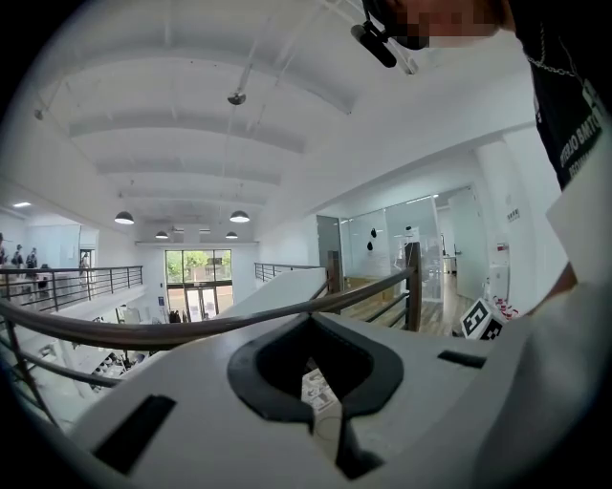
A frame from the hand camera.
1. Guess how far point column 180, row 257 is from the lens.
around 5.64 meters
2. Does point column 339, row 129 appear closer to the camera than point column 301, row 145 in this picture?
yes
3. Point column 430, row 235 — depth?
around 2.74 meters
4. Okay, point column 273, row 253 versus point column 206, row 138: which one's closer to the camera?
point column 206, row 138
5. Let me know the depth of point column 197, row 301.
around 5.93 meters
